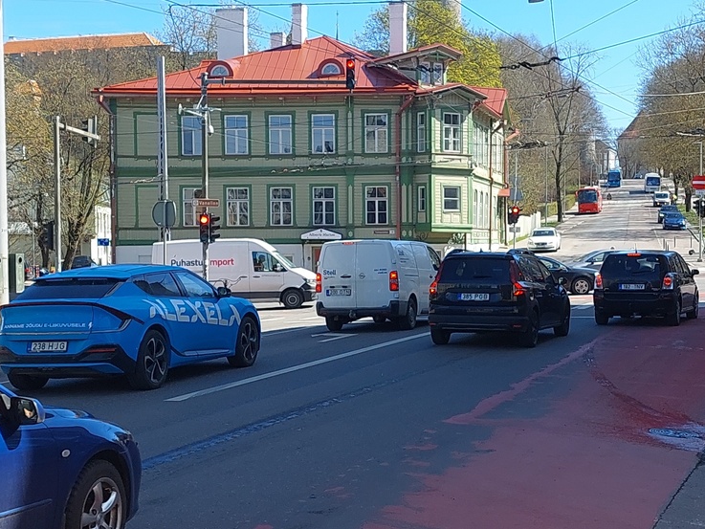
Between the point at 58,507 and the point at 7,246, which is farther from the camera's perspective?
the point at 7,246

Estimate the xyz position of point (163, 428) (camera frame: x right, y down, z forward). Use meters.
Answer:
(-1.85, 1.60, 9.32)

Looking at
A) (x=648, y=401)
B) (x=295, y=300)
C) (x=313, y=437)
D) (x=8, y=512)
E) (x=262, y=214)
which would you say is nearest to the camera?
(x=8, y=512)

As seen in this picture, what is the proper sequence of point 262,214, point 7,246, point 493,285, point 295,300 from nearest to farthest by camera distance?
point 493,285
point 7,246
point 295,300
point 262,214

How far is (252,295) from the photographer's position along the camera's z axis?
33.4 meters

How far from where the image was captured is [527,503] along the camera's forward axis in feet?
21.8

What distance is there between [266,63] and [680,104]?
95.5 ft

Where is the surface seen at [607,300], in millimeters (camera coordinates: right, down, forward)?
(5617, 799, 21095)

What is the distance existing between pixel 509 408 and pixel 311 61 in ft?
136

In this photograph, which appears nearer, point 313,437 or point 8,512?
point 8,512

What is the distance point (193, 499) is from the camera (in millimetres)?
6682

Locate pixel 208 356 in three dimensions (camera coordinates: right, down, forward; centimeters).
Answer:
(-199, 127, 1319)

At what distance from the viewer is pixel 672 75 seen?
5986 centimetres

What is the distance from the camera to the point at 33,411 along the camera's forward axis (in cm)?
474

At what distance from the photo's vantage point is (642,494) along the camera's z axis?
6.98m

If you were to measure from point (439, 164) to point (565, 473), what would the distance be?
39964 mm

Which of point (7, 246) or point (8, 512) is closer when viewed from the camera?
point (8, 512)

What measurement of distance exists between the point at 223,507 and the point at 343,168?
41.2 metres

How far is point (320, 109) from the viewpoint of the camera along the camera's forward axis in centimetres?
4727

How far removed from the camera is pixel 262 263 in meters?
33.6

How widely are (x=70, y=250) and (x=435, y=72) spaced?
21.9 metres

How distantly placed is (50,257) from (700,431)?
5702 centimetres

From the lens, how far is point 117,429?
550 centimetres
